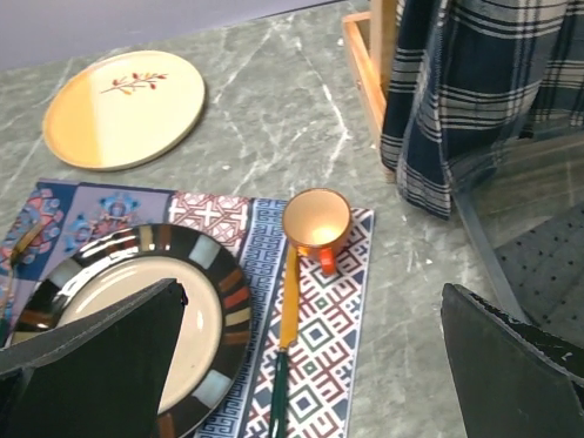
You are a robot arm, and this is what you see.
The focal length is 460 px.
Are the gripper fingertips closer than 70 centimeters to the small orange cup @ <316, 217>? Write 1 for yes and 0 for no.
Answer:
1
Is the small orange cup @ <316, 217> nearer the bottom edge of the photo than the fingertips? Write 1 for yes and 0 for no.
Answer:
0
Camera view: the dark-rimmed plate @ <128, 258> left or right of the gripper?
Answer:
left
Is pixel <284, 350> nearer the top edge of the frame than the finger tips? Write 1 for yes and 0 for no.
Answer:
0
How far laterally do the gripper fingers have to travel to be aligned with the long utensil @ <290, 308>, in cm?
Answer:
left by 3.3 centimeters
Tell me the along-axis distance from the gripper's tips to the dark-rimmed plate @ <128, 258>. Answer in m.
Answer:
approx. 0.195 meters
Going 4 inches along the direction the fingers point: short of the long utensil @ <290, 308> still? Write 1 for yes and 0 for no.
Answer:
1
